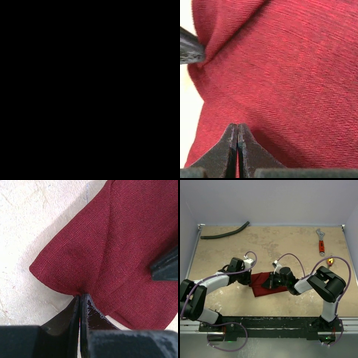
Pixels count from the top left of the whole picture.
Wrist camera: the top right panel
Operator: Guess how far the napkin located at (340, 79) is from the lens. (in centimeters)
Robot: 10.7 centimeters or so.
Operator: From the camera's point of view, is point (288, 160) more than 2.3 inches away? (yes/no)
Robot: Yes
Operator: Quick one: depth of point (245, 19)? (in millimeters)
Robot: 137 millimeters or so.
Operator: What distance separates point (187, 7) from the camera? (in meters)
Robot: Depth: 0.227 meters.
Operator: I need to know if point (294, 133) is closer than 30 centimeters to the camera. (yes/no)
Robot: Yes
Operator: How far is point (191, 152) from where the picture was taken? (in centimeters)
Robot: Approximately 17.3 centimeters.
